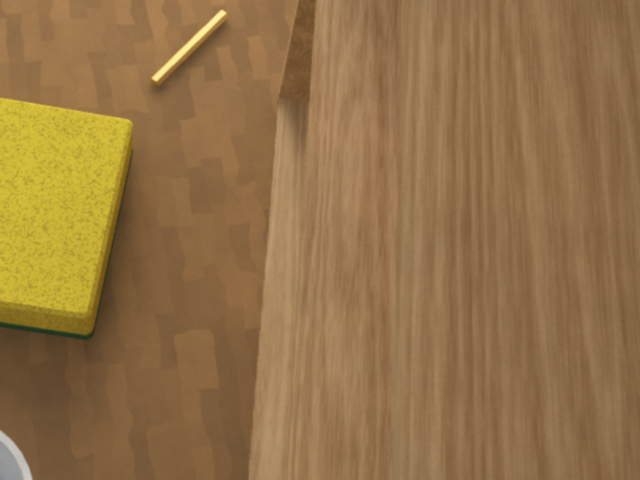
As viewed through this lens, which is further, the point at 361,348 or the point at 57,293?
the point at 57,293

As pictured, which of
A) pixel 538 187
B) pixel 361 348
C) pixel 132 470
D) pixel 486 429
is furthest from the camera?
pixel 132 470

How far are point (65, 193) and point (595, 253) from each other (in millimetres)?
391

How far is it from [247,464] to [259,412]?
2.6 cm

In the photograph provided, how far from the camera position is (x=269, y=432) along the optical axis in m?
0.531

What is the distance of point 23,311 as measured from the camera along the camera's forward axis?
0.519 meters

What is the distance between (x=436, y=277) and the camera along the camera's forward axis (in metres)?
0.191

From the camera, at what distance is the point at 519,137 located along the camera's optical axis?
0.207 meters

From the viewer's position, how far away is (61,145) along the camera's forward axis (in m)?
0.557

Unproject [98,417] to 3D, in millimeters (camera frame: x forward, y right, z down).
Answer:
(529, -108, 87)

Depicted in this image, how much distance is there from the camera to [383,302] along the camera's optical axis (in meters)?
0.379

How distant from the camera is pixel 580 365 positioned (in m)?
0.188

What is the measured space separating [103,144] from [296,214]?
0.356 feet

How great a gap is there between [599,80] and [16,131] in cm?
40.1

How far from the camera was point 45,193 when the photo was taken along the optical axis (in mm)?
543

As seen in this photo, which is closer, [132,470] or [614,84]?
[614,84]

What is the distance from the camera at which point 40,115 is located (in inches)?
22.15

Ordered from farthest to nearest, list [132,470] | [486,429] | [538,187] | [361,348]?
[132,470]
[361,348]
[538,187]
[486,429]

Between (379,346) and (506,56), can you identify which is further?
(379,346)

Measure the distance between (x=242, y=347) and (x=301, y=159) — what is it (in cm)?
11.4

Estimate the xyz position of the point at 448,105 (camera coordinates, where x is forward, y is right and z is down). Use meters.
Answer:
(0.208, 0.025, -0.026)

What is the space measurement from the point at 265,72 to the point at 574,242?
452 mm

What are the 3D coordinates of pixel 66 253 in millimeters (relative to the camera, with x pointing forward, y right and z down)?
(531, -124, 7)
